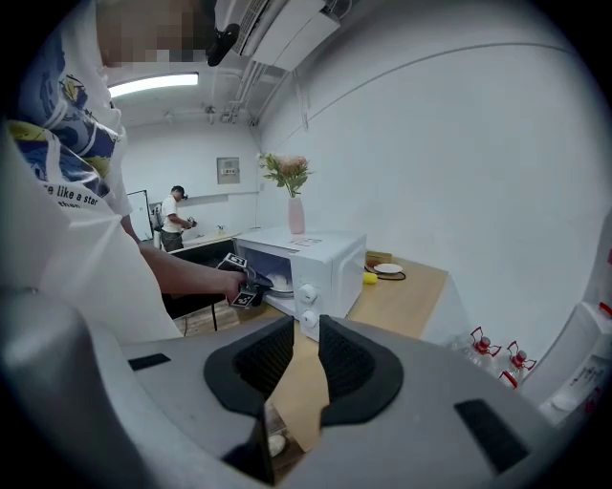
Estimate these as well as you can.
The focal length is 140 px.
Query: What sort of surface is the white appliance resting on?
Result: A light wooden tabletop
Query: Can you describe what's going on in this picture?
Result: A person in a white printed shirt is reaching a handheld gripper device into an open white microwave with a vase of flowers on top. Another person in a cap stands working at the far side of the white-walled room. The dark jaws of a gripper fill the foreground.
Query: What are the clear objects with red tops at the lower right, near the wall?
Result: Clear plastic bottles with red handles
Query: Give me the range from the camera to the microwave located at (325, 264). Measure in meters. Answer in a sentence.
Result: The microwave located at (325, 264) sits about 0.270 meters away.
